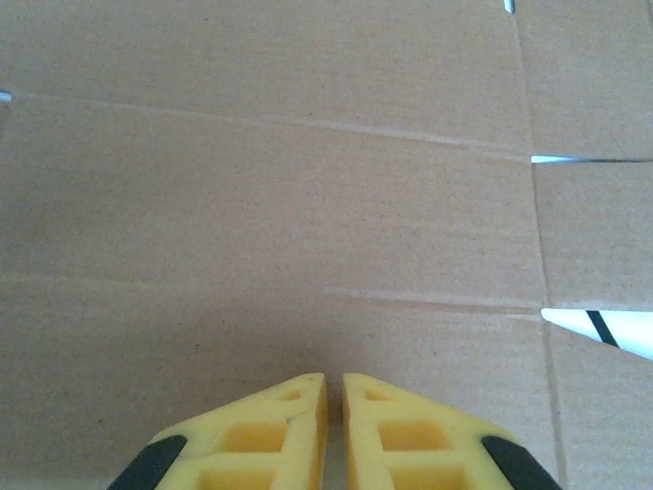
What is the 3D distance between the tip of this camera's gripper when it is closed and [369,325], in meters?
0.019

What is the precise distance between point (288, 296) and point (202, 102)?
5.9 cm

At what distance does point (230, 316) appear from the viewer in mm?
97

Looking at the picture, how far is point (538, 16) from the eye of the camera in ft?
0.465

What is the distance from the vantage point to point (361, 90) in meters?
0.121

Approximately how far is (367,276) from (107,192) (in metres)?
0.069

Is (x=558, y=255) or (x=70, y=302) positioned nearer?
(x=70, y=302)

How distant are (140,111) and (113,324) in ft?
0.186

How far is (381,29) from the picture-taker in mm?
129

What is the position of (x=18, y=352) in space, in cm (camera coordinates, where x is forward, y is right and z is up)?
(8.8, -6.7, -2.3)

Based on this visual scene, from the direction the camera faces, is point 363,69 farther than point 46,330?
Yes

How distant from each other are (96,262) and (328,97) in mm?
77

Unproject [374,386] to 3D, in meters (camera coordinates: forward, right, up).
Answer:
(0.083, 0.010, -0.029)

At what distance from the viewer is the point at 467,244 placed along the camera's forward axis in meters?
0.112

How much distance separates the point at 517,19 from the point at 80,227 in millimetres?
153

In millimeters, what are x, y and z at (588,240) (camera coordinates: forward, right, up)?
(118, 78, 2)

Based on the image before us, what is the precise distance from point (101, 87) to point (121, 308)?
6.1 centimetres

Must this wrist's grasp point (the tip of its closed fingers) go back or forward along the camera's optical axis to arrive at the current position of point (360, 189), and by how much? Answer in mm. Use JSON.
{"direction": "forward", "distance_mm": 18}

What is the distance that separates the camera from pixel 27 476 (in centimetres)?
8.2

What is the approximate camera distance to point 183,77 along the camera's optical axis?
0.372 ft

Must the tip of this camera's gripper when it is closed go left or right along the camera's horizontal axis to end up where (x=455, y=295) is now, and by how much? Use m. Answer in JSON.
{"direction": "right", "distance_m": 0.033}

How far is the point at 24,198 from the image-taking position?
0.320 ft

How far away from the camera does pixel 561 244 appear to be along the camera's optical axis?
0.383 ft

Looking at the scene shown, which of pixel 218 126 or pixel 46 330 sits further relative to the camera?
pixel 218 126

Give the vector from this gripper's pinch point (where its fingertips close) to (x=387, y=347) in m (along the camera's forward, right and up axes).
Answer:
(0.007, 0.014, 0.009)
